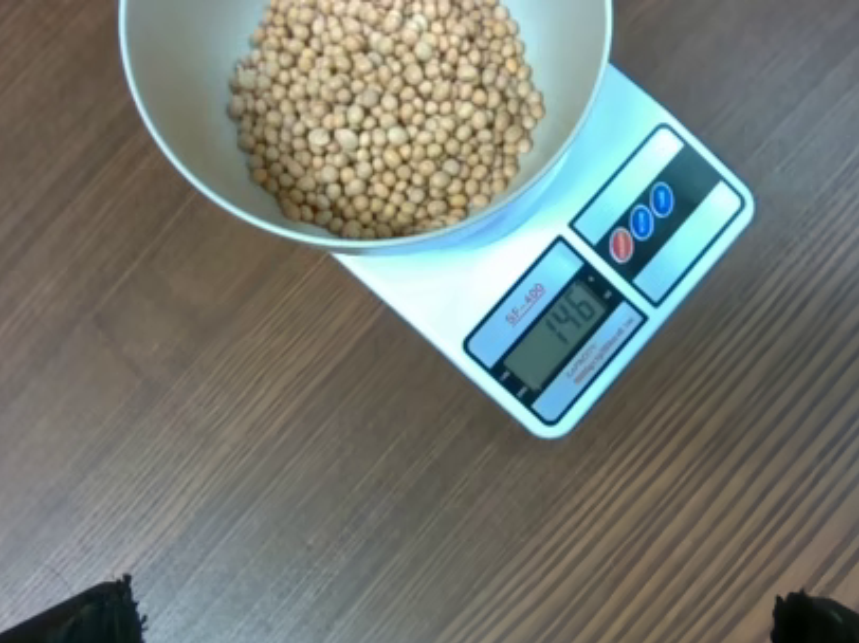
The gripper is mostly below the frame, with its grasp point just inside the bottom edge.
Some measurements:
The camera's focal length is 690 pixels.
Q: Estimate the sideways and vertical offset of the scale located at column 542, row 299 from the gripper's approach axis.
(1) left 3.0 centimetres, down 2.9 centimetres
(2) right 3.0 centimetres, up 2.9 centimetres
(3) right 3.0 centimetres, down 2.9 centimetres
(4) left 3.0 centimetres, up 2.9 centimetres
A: (3)
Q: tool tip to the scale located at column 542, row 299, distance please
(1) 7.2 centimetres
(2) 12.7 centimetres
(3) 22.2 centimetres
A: (3)
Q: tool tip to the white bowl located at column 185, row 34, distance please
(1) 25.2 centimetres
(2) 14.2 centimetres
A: (1)
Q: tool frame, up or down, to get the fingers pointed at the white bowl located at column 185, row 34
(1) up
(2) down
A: (1)
